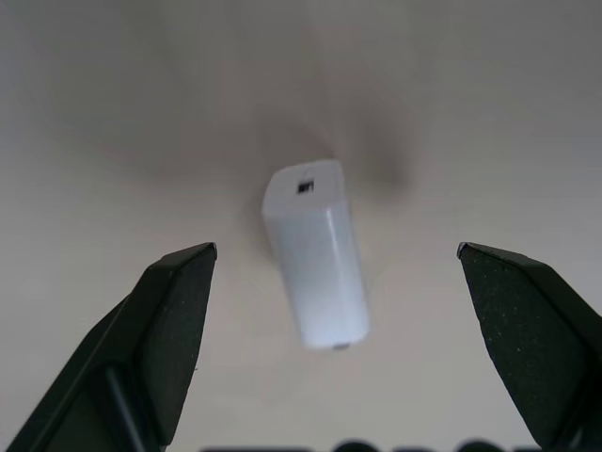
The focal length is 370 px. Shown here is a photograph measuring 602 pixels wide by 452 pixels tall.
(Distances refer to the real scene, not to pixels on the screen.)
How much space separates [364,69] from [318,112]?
0.059 ft

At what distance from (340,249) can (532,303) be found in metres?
0.05

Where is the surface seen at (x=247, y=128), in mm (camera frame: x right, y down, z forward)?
(-17, -31, 117)

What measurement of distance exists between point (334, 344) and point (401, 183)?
0.187ft

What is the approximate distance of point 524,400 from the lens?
74 millimetres

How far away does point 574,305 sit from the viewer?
66 mm

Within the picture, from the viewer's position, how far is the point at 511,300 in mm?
79

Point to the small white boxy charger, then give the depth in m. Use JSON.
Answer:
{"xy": [316, 252], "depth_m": 0.102}

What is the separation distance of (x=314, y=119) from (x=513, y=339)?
7.9 centimetres

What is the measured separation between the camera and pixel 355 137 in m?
0.12

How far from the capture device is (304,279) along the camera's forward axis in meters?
0.11

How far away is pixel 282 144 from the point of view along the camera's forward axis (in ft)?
0.39

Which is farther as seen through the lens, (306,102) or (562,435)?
(306,102)

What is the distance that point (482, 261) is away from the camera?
0.304 ft

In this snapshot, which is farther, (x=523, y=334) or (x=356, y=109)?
(x=356, y=109)

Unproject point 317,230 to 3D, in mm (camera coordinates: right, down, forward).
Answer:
(4, 1, 99)

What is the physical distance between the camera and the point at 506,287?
8.1cm
